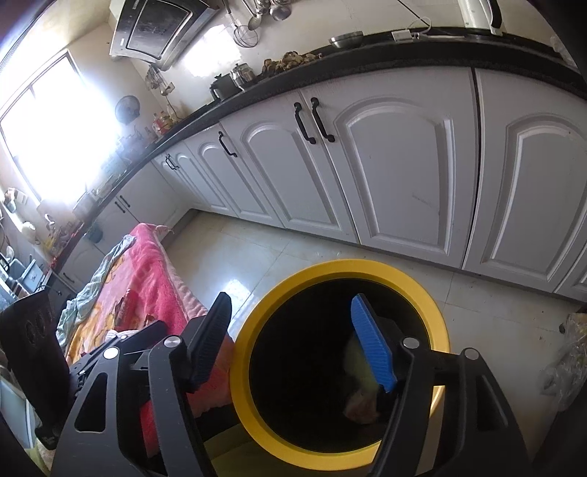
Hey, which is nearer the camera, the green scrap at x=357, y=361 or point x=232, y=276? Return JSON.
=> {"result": "green scrap at x=357, y=361"}
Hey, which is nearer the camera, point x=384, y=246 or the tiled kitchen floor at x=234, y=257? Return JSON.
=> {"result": "point x=384, y=246"}
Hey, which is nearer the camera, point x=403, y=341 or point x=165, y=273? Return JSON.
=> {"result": "point x=403, y=341"}
